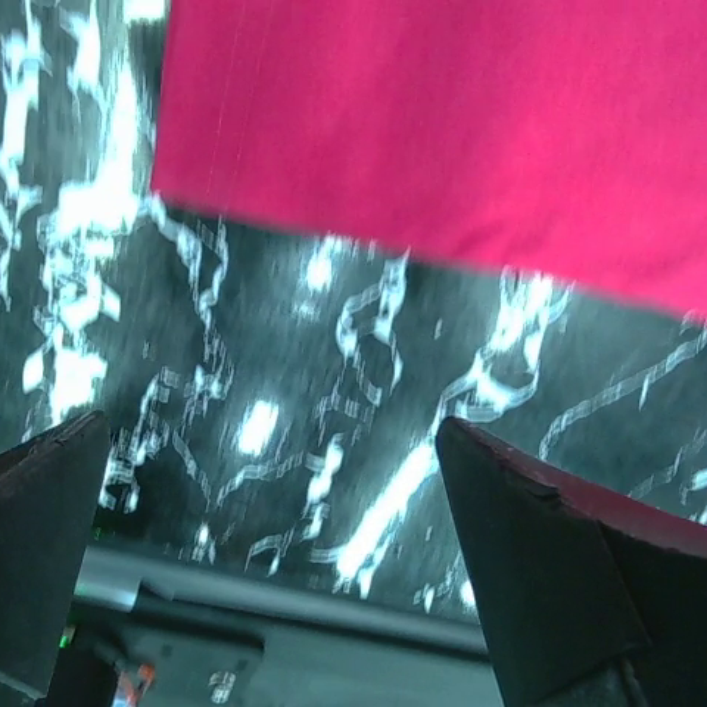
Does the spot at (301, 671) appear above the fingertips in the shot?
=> no
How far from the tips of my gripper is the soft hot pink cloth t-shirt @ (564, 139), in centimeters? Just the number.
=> 10.8
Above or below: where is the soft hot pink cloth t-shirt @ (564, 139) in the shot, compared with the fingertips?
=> above
